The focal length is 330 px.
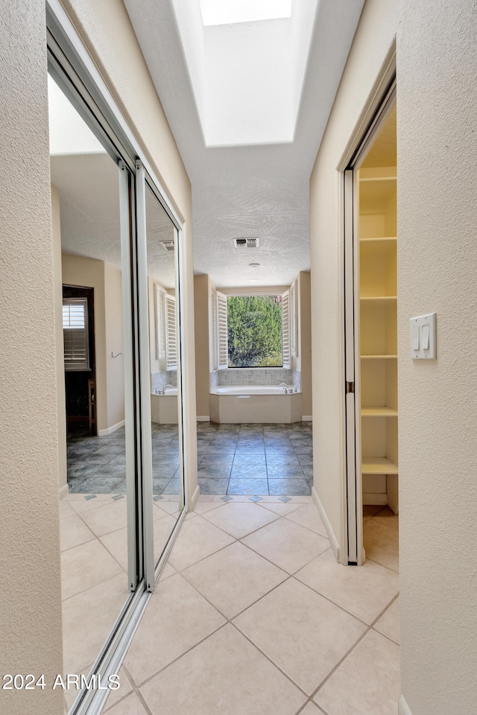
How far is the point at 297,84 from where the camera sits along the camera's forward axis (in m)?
1.73

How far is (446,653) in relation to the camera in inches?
30.2

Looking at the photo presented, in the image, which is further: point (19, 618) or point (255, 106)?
point (255, 106)

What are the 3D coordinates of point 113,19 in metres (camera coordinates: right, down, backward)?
(-0.44, -1.19, -1.15)

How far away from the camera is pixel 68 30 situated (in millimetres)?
883

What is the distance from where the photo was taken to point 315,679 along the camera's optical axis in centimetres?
115

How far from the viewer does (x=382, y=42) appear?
1.09 m

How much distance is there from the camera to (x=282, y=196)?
273 cm

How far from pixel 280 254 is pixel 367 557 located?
349 centimetres

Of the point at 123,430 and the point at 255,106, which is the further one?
the point at 255,106

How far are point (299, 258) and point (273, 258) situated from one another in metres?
0.37

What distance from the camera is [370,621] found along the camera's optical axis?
1.40 meters

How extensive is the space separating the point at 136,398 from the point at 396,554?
1705mm

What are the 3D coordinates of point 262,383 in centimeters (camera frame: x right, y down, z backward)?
(46, 49, -625)

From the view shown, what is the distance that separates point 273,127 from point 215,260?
99.3 inches

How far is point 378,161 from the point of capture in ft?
7.16

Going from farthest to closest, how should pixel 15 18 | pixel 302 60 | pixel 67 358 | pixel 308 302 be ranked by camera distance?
pixel 308 302, pixel 302 60, pixel 67 358, pixel 15 18

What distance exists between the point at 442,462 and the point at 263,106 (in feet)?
7.18

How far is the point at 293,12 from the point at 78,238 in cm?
180

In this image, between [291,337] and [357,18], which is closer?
[357,18]

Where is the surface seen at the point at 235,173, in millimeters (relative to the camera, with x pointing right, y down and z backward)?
(-19, -1334, -2361)

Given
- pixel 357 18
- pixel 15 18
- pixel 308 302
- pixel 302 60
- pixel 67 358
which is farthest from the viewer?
pixel 308 302

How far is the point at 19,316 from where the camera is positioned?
0.67 meters
